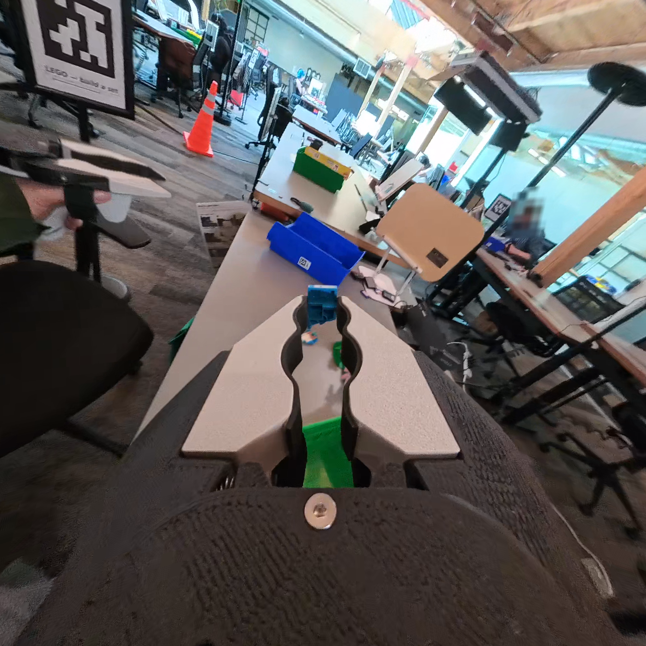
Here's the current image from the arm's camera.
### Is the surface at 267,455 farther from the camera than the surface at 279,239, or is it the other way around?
surface at 279,239

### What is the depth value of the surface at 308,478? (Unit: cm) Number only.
43.5

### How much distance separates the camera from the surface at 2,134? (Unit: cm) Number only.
25.7

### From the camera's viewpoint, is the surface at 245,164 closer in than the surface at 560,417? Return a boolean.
false

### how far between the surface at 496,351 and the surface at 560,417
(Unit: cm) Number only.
78.7

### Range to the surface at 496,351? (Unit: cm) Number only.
257.4

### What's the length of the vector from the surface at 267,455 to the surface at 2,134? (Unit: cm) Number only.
40.5

